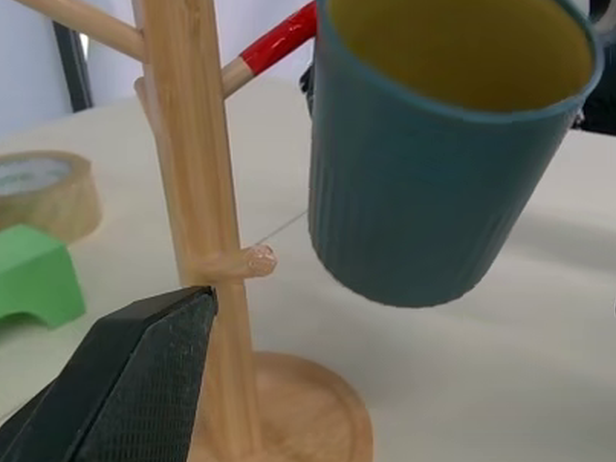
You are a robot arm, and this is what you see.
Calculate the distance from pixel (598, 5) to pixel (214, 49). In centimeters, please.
19.8 cm
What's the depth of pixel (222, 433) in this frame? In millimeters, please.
258 mm
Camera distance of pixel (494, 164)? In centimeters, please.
17.2 cm
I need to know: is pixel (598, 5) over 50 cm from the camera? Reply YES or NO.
NO
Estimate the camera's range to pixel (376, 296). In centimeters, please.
24.0 cm
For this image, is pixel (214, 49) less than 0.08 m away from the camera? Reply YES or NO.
NO
